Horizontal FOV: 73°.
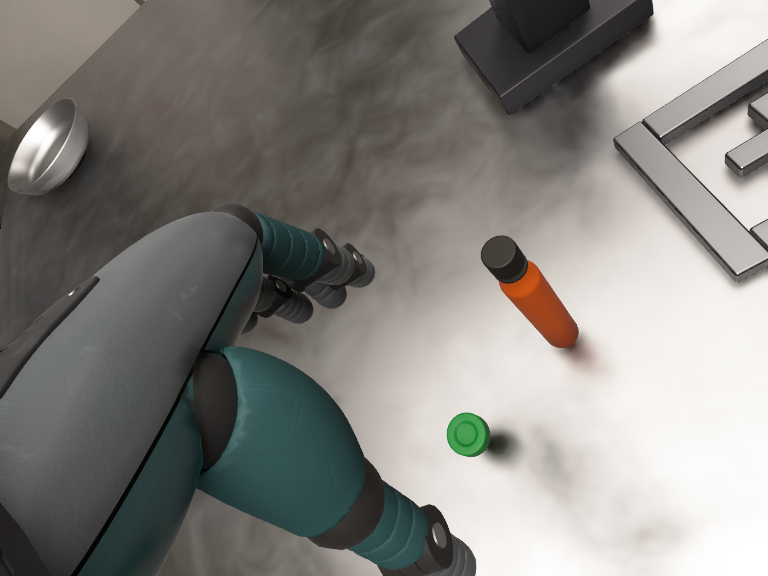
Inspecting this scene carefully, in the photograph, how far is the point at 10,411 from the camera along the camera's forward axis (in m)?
0.073

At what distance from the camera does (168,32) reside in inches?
34.41

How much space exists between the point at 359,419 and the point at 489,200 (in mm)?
203

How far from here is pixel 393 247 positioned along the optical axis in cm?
45.0

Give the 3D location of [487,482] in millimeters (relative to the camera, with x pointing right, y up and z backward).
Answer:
(68, -127, -336)

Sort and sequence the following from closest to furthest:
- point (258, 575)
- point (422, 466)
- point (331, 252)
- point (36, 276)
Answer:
point (331, 252)
point (422, 466)
point (258, 575)
point (36, 276)

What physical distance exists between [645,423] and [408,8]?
0.481 metres

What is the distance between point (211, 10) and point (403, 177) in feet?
1.854

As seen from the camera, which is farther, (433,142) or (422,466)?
(433,142)

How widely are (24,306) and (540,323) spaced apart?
787 mm

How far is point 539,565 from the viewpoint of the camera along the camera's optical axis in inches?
11.96

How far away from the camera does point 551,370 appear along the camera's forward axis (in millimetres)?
342

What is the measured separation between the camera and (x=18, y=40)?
1741 millimetres

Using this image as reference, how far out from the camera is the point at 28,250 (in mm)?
839

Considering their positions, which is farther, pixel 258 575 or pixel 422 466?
pixel 258 575

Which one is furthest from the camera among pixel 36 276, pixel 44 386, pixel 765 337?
pixel 36 276

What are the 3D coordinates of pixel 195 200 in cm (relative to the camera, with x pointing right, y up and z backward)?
(-23.4, 10.9, -63.9)

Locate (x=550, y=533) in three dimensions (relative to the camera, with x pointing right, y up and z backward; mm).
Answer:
(99, -146, -307)

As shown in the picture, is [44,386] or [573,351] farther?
[573,351]

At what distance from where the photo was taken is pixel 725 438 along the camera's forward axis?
281mm

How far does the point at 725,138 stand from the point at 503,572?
12.29 inches

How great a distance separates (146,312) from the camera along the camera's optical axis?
93mm

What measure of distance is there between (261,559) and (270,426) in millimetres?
366
